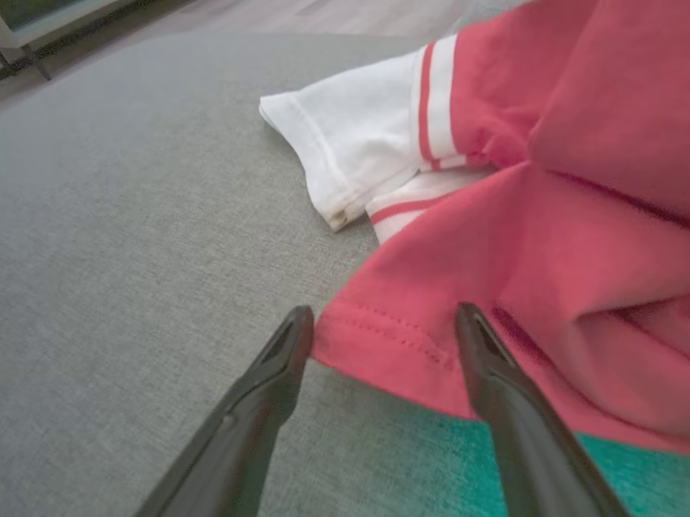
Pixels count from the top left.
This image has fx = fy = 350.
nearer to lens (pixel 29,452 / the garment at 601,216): the garment at 601,216
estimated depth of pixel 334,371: 11.5 centimetres
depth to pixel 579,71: 7.2 centimetres
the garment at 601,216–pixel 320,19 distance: 173.9 centimetres
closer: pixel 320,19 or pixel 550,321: pixel 550,321
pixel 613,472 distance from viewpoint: 7.9 centimetres
